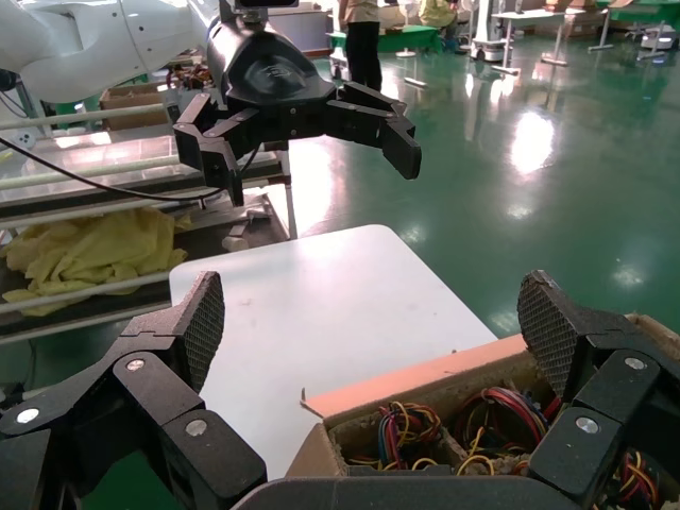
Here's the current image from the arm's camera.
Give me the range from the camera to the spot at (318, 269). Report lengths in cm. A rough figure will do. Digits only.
102

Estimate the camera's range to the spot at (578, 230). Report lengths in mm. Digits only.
2335

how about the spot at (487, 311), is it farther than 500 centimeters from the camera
no

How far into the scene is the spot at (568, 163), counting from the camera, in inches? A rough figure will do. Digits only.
118

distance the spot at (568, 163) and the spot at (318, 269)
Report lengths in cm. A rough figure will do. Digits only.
259

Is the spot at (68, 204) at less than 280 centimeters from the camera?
yes

